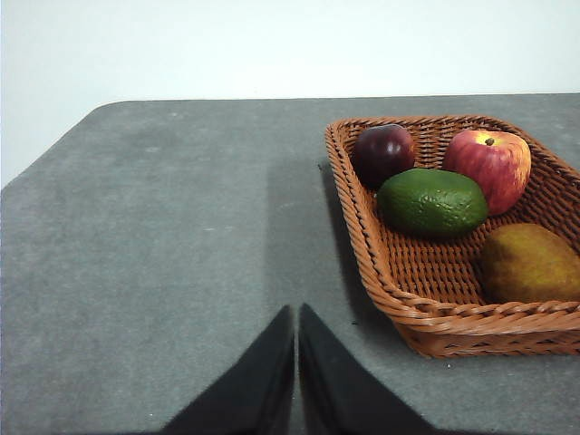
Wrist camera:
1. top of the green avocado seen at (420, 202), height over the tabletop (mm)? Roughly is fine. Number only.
61
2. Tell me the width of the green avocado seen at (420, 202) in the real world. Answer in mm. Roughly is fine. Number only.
54
